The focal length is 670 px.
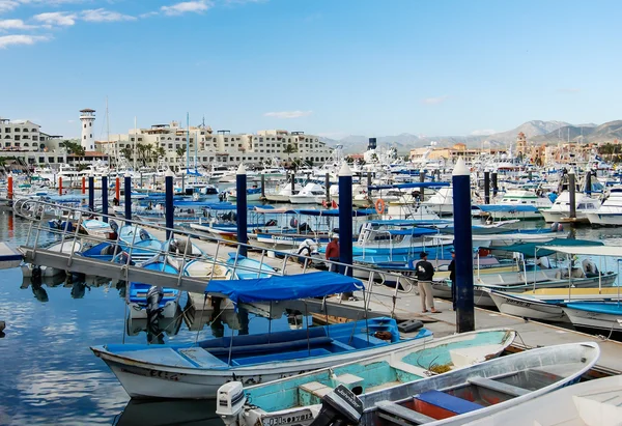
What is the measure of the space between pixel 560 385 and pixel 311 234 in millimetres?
26677

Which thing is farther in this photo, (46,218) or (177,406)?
(46,218)

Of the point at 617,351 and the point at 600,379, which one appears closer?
the point at 600,379

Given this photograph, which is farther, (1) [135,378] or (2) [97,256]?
(2) [97,256]

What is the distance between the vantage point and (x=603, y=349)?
1575 centimetres

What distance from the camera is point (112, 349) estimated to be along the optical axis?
46.4 ft

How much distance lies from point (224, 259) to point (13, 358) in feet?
42.5

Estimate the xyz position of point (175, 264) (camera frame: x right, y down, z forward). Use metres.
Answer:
(-5.61, 2.15, 27.56)

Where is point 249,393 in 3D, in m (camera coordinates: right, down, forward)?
(-1.07, 3.13, 11.52)

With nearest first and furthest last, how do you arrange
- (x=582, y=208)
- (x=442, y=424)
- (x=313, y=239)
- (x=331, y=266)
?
(x=442, y=424) < (x=331, y=266) < (x=313, y=239) < (x=582, y=208)

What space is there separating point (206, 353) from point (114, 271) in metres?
4.33

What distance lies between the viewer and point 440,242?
2988cm

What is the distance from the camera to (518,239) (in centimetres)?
2834

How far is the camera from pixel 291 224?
42.6m

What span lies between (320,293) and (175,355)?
3.37m

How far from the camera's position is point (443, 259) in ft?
95.1

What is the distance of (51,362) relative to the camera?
1797cm

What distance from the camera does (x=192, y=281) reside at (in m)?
18.3

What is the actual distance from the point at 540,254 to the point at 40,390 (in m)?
17.9

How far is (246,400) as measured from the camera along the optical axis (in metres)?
11.2

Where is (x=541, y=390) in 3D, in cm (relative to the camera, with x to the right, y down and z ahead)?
(388, 298, 1120)

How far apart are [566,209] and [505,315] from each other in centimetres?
4229

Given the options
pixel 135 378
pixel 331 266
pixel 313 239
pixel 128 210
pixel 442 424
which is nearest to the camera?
pixel 442 424
